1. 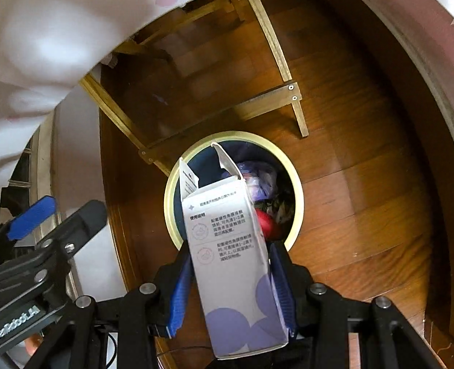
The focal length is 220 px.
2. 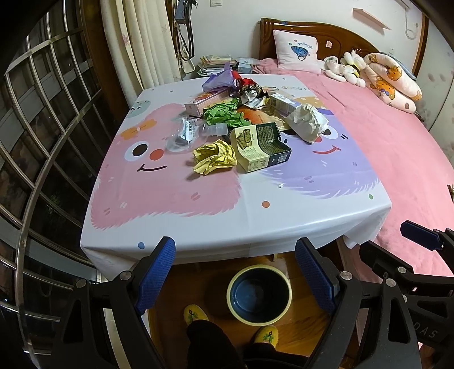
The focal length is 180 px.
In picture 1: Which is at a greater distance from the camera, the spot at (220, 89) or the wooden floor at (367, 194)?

The spot at (220, 89)

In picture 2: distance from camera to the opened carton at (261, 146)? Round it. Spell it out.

Thirty-one centimetres

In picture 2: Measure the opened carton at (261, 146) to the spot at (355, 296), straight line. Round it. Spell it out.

Twenty-nine centimetres

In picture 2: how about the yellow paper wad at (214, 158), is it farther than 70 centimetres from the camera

No

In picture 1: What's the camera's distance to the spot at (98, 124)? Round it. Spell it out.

Eighty-three centimetres

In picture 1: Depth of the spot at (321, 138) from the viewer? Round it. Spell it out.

Fifty-nine centimetres

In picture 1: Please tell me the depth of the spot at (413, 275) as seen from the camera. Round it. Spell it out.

Forty-four centimetres

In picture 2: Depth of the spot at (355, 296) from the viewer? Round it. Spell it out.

Five centimetres

